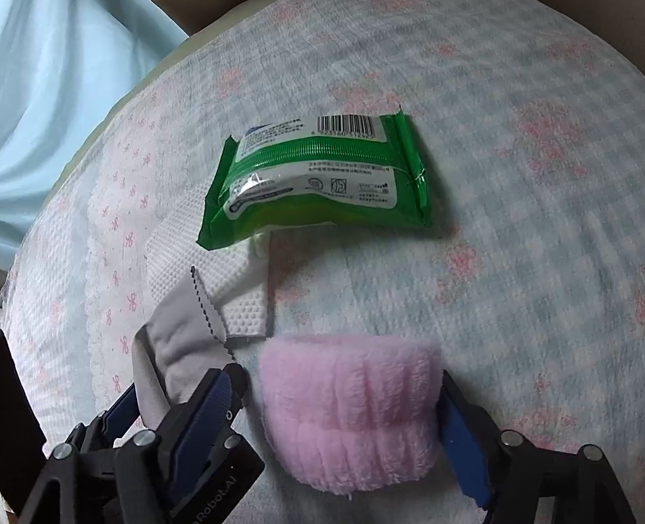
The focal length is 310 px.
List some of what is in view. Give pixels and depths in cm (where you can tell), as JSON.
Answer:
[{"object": "green wipes pack", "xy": [320, 176], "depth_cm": 13.2}, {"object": "pink fluffy roll", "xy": [350, 414], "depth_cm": 8.3}, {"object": "light blue curtain", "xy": [21, 74]}]

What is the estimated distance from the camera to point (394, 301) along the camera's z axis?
139 mm

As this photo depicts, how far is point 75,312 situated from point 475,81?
0.44 meters

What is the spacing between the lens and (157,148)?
27.5 cm

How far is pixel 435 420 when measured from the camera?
0.284 feet

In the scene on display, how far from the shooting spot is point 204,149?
23.6 cm

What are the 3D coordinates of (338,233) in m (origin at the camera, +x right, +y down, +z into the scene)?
(0.008, -0.015, 0.160)

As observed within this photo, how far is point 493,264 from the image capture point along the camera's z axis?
0.410ft

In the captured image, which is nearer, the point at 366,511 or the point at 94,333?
the point at 366,511

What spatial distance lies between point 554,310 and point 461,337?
0.05 metres

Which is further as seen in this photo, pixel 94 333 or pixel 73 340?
pixel 73 340

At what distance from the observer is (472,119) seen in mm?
149

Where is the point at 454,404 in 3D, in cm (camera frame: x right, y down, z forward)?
(4.1, 4.3, 8.2)

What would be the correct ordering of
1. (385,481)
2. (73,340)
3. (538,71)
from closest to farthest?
1. (385,481)
2. (538,71)
3. (73,340)

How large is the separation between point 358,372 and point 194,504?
7.4 cm

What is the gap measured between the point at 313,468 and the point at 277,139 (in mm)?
141

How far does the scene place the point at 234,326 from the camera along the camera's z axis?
16.8cm

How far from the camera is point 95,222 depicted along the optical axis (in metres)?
0.30
